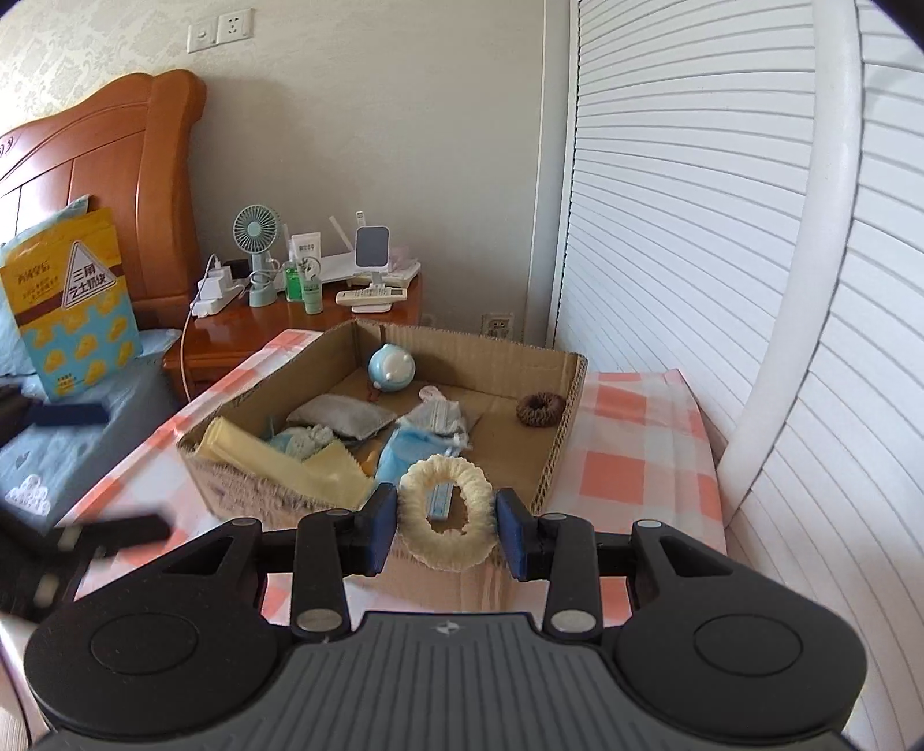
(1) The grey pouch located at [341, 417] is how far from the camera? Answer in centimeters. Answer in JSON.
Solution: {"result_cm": 36}
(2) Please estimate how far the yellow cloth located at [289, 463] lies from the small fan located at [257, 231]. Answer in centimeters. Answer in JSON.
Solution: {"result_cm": 67}
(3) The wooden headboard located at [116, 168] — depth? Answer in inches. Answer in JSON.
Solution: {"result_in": 25}
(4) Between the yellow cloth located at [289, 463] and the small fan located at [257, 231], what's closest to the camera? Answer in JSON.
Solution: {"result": "yellow cloth"}
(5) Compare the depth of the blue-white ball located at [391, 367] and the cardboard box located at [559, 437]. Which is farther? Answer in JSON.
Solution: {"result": "blue-white ball"}
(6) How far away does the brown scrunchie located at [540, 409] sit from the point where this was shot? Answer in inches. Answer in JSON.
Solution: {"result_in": 16}
